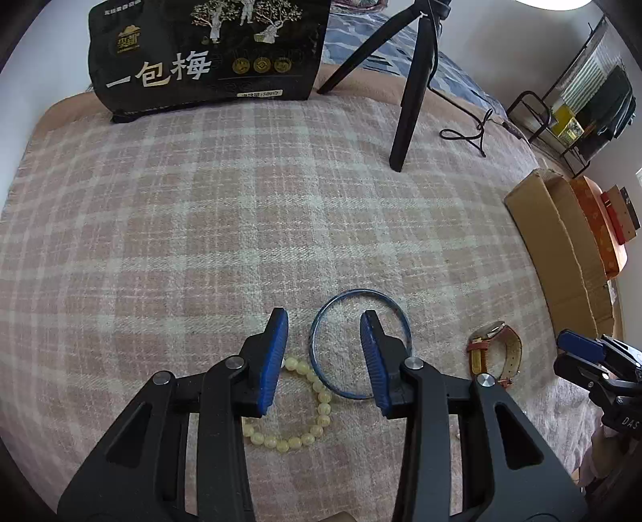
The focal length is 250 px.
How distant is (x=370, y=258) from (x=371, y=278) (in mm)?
15

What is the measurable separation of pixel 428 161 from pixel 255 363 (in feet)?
0.809

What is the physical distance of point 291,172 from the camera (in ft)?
0.601

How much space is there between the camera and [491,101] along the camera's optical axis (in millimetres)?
478

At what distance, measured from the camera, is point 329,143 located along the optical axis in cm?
20.7

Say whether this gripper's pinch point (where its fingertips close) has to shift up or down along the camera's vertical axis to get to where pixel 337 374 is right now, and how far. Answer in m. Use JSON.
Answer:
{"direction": "down", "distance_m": 0.036}

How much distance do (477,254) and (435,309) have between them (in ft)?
0.259

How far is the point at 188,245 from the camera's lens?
0.142m

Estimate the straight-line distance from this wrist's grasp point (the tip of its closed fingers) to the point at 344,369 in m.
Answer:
0.037

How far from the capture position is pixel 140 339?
0.110 meters

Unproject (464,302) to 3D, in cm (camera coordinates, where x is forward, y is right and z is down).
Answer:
(17.2, 11.4, 3.9)

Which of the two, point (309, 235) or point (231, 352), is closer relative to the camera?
point (231, 352)

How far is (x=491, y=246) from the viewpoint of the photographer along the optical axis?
0.675ft

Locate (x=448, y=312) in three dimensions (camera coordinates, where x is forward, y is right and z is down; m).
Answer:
(0.166, 0.095, 0.045)

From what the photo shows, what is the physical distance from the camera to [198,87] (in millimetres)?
175

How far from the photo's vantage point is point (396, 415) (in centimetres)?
6.2

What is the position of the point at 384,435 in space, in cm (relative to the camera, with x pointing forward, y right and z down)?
(12.1, 3.9, 11.5)

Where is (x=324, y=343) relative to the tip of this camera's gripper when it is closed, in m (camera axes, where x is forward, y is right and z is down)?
(0.008, 0.002, 0.019)

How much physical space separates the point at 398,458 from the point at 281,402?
0.294 ft

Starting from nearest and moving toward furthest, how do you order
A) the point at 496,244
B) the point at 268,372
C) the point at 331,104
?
the point at 268,372
the point at 496,244
the point at 331,104

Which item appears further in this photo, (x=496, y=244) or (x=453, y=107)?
(x=453, y=107)

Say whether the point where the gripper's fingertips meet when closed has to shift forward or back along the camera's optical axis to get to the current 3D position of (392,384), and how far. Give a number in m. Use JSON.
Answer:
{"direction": "back", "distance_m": 0.063}

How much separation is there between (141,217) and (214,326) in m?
0.096

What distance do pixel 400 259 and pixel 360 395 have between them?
9.8 centimetres

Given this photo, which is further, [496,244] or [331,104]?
[331,104]

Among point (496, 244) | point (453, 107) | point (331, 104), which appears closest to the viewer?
point (496, 244)

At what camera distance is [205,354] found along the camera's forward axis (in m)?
0.120
